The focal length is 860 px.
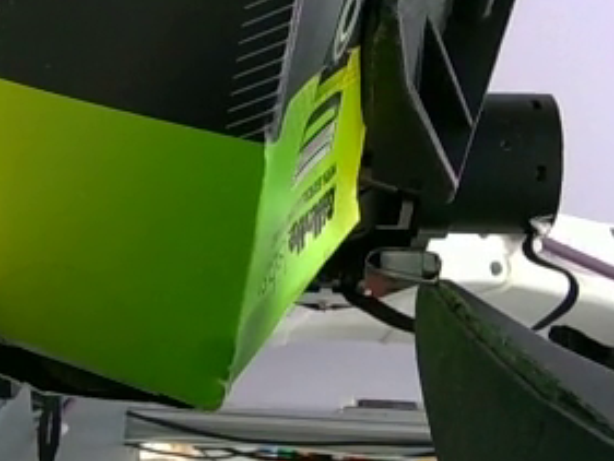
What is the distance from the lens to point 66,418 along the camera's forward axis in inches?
25.67

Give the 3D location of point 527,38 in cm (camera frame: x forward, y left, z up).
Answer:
(83.7, -20.9, 18.4)

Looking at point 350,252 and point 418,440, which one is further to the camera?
point 418,440

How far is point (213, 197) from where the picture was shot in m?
0.120

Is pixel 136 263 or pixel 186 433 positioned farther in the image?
pixel 186 433

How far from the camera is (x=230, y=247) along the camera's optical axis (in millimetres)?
122

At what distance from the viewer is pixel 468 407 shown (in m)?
0.126

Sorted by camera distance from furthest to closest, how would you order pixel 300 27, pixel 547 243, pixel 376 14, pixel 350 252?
pixel 547 243 → pixel 350 252 → pixel 376 14 → pixel 300 27

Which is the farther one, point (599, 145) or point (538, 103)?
point (599, 145)

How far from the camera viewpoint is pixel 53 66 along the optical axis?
0.120 m

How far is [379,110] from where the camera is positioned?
0.663 ft

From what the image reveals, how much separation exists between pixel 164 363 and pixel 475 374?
0.149ft

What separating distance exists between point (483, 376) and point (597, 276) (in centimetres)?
36.2

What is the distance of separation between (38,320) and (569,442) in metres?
0.081

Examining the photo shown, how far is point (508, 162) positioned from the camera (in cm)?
34.0

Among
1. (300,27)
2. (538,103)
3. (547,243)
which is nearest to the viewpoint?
(300,27)

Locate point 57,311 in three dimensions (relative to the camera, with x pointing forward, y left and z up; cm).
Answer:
(13.2, 3.9, -1.3)

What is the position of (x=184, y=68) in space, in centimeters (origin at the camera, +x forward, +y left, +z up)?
(11.5, 1.7, 2.2)

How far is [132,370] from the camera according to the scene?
132mm

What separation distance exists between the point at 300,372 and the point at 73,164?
789 mm

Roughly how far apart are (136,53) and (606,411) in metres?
0.073

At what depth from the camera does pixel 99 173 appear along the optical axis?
0.123 meters
